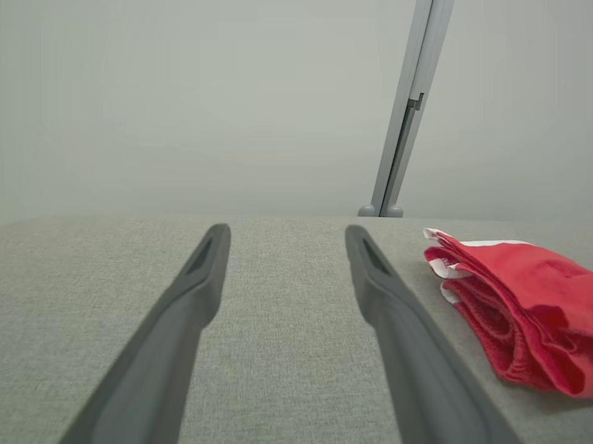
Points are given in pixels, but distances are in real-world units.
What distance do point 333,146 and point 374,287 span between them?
0.60m

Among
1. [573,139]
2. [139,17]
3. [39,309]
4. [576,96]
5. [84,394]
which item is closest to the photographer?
[84,394]

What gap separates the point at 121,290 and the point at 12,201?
0.63 meters

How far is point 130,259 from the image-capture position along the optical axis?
30.3cm

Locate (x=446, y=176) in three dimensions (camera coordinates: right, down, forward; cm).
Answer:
(35.6, -10.9, 70.9)

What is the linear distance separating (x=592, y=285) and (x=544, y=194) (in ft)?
2.20

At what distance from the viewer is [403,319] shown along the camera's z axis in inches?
2.70

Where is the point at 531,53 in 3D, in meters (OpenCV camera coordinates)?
(0.473, -0.338, 0.577)

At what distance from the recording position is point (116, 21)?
497 millimetres

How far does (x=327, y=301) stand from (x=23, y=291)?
26.5cm

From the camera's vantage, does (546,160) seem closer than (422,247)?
No

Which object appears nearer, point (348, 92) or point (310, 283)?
point (310, 283)

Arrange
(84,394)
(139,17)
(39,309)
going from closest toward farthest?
(84,394) < (39,309) < (139,17)

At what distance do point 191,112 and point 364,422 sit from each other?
0.58 metres

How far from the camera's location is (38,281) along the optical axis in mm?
268

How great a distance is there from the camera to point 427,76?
1.938 feet

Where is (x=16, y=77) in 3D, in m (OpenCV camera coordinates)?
(-0.515, -0.267, 0.524)

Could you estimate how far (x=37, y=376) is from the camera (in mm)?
191

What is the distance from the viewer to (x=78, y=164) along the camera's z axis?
62.0 cm

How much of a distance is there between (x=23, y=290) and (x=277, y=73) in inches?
19.75

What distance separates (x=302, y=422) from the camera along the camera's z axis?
0.18 meters

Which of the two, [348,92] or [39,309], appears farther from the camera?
[348,92]

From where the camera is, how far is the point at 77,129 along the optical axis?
0.58 m
